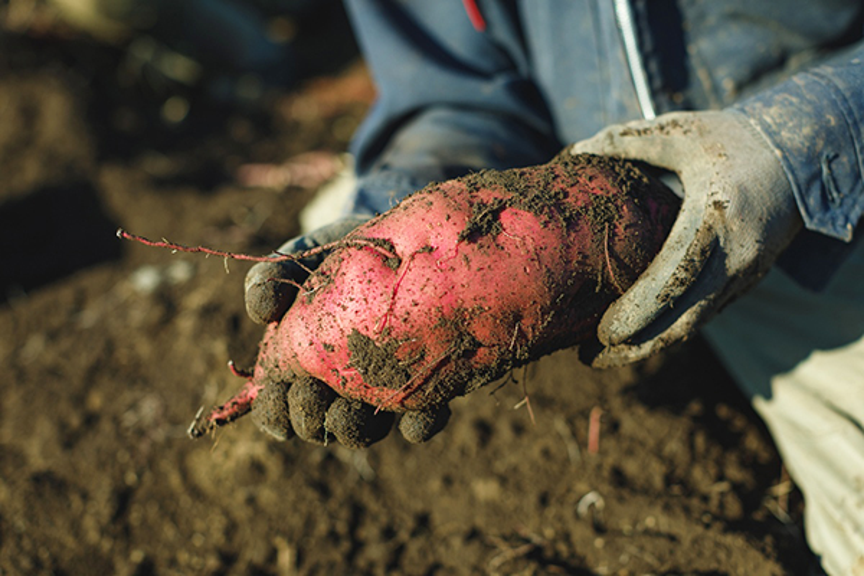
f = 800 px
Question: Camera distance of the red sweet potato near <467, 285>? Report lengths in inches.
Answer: About 14.0 inches

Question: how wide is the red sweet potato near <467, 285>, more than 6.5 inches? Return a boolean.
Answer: False

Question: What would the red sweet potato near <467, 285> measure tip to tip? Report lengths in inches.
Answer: About 9.6 inches

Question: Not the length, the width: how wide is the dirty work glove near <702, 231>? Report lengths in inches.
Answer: About 4.4 inches

